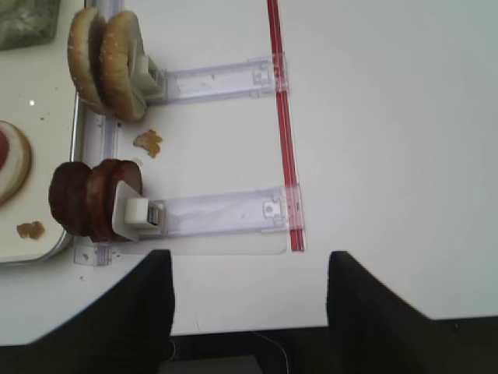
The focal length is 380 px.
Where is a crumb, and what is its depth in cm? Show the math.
Position in the image: (33, 230)
Endpoints: (19, 233), (44, 228)
Size in the image = sqrt((44 - 19)^2 + (233 - 228)^2) = 25 px
Real size: about 2.3 cm
Depth = focal length * real size / size in the image = 380 * 2.3 / 25 = 35.0 cm
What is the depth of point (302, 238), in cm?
30.7
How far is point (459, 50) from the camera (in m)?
0.34
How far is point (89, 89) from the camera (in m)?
0.29
